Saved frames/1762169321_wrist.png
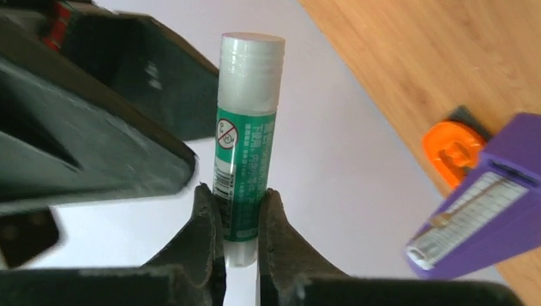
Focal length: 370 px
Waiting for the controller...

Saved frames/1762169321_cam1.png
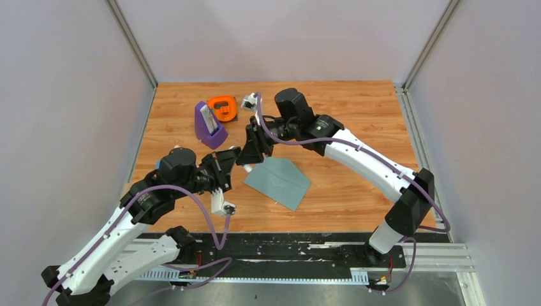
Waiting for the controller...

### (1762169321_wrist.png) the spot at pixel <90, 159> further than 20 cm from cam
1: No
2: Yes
1

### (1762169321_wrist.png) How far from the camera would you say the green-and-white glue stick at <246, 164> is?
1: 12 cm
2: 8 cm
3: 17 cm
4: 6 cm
1

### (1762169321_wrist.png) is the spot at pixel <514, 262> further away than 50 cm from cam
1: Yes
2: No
1

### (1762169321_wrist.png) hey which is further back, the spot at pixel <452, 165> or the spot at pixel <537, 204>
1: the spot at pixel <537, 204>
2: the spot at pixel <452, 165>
2

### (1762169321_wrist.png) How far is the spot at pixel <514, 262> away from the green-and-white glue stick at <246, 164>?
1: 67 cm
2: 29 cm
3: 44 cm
1

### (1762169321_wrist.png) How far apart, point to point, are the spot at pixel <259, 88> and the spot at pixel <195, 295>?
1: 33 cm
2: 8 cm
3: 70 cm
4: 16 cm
2

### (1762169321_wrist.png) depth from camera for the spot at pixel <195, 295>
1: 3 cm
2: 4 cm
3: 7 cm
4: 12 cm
2

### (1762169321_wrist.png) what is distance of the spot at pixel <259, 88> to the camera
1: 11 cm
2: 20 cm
1

